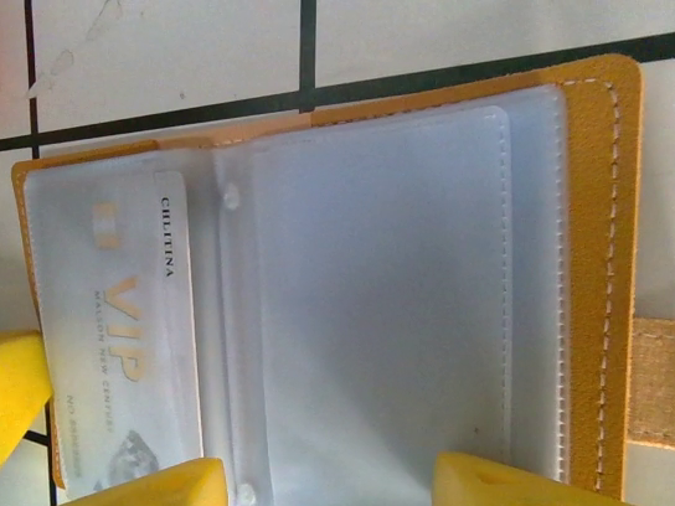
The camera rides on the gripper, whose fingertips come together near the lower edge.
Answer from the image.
Work out how far left or right the open card holder @ (x=596, y=248) is from the claw.

4.2cm to the right.

How should the TCP move vertically in its camera image, up or down, to point straight at the open card holder @ (x=596, y=248)?

Up.

How far does the hand need to go straight ahead to be even with the open card holder @ (x=596, y=248)?

0.5cm.

